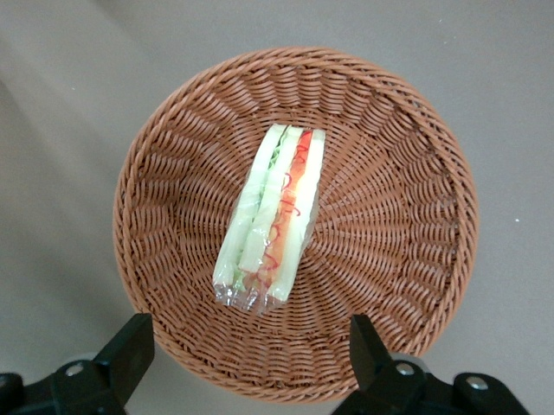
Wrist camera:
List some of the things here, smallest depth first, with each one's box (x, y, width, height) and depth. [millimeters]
1. wrapped sandwich: [213, 124, 112, 188]; 216 mm
2. brown wicker basket: [114, 48, 364, 354]; 302 mm

